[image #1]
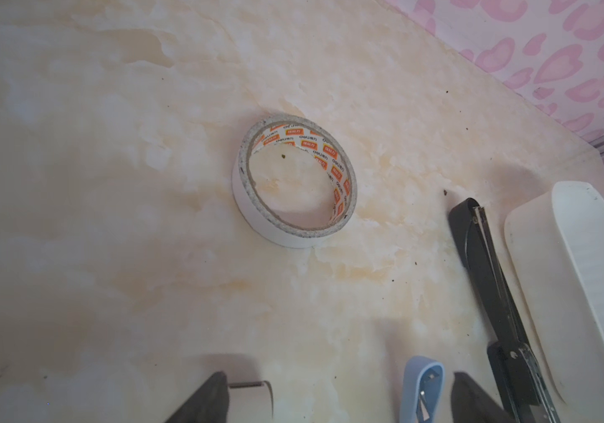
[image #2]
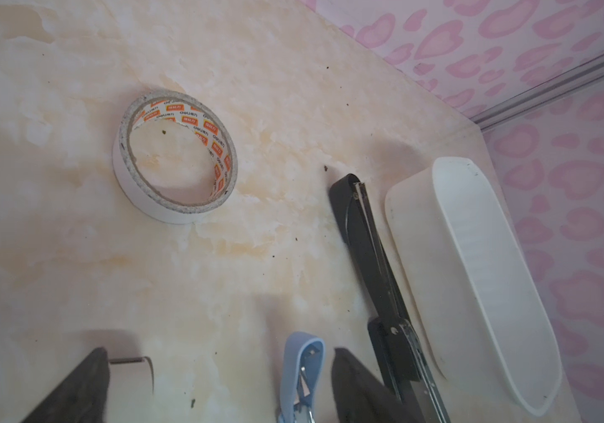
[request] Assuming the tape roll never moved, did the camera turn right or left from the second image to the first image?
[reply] left
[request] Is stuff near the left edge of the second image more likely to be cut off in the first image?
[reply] no
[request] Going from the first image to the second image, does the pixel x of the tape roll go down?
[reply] yes
